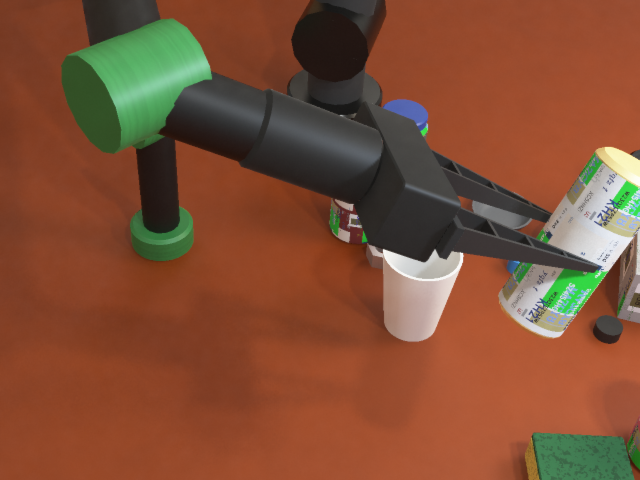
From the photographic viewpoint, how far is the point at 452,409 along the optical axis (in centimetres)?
98.2

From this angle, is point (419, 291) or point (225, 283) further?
point (225, 283)

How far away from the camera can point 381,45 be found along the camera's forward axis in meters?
1.518

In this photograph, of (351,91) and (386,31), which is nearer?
(351,91)

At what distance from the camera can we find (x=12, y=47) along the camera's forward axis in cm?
144.8

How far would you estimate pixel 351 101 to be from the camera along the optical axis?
133.0 centimetres

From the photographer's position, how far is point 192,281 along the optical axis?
3.602 feet

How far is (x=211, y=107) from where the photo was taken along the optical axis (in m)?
0.514

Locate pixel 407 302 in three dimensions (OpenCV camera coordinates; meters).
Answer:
(0.095, 0.068, 0.996)

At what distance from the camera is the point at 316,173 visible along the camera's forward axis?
54.2 cm

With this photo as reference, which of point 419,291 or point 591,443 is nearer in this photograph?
point 591,443

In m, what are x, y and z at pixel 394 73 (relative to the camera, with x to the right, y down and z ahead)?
(0.119, -0.265, 1.458)

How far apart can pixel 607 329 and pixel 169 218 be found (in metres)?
0.530

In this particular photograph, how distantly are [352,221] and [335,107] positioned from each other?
9.98 inches

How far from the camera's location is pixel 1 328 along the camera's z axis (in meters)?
1.027

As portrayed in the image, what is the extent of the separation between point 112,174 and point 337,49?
348 mm

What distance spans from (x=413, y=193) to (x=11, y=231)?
2.493 feet

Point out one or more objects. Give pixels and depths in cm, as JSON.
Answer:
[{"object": "cup", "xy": [416, 296], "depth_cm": 98.4}]
